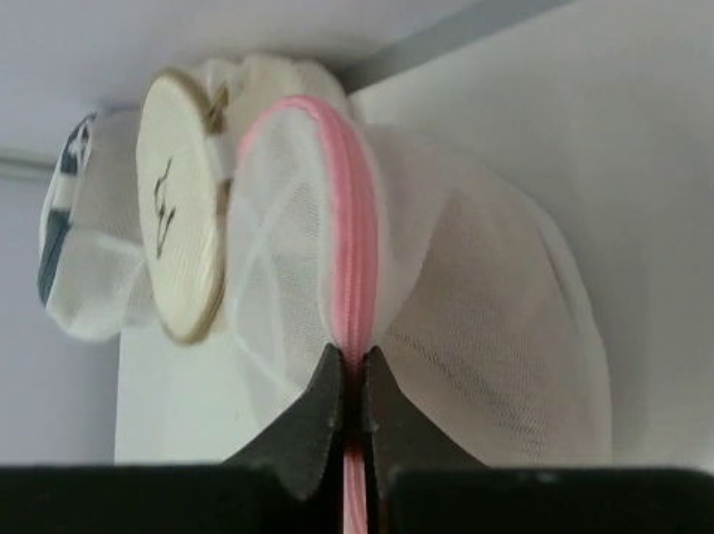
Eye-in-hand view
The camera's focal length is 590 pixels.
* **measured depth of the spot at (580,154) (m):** 0.21
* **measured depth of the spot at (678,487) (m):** 0.03
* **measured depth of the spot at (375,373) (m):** 0.12
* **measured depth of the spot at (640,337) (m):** 0.19
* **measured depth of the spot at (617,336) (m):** 0.19
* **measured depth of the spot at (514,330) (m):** 0.16
